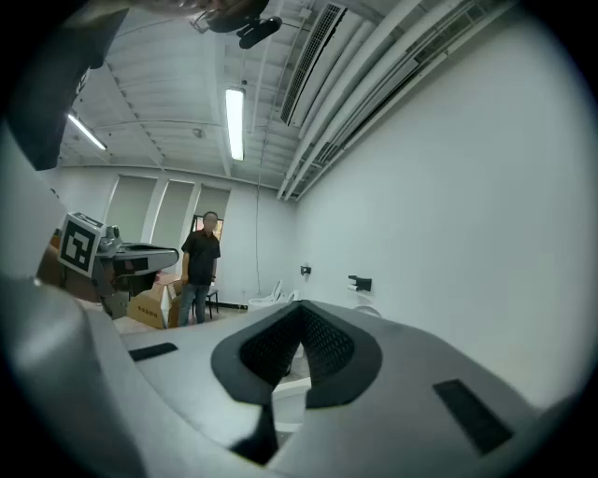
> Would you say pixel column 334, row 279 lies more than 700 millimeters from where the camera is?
yes
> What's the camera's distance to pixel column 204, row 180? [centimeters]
It's 291.1 centimeters away.
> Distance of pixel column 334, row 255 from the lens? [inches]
About 61.7 inches from the camera.
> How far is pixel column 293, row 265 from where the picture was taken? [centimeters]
That's 283.9 centimeters.
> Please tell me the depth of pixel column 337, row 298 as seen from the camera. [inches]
Maybe 52.4 inches.
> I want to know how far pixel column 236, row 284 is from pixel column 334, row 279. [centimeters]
I get 220.1 centimeters.
